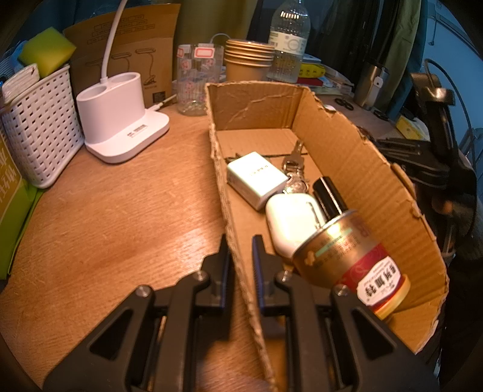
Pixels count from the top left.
From this photo, how wide is the white charger?
A: 3.3 inches
B: 1.7 inches
B
i need the depth for the white charger
A: 5.7 inches
B: 3.9 inches
A
